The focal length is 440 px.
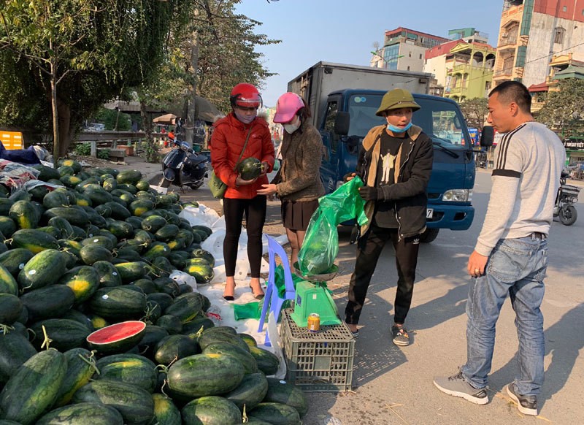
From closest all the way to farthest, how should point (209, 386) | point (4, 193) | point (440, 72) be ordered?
point (209, 386) < point (4, 193) < point (440, 72)

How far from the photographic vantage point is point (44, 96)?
1198cm

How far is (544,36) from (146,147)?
5397 centimetres

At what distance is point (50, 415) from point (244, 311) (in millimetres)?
2402

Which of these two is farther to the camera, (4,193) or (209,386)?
(4,193)

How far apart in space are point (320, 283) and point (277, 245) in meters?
0.49

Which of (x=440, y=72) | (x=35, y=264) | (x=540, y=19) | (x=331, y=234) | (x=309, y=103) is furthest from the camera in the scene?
(x=440, y=72)

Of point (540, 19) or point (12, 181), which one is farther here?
point (540, 19)

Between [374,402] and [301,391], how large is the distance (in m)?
0.63

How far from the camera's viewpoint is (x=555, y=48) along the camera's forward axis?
55.1 m

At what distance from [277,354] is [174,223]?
294cm

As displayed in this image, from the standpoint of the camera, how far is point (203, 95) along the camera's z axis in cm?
2905

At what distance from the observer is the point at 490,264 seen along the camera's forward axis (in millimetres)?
3029

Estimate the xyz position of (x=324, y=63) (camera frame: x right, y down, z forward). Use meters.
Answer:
(0.67, -3.06, 9.05)

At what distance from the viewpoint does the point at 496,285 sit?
3.02 meters

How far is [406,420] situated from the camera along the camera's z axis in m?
3.04

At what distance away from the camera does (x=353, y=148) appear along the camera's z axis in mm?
6609

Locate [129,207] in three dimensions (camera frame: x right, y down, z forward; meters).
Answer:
(-2.18, -0.06, 5.89)

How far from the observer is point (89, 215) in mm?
4824

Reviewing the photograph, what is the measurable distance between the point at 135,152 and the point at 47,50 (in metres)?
15.4

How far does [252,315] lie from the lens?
4.26 meters

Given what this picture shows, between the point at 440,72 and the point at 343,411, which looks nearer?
the point at 343,411

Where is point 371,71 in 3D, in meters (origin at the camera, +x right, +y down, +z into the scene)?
(1.68, -3.00, 9.32)
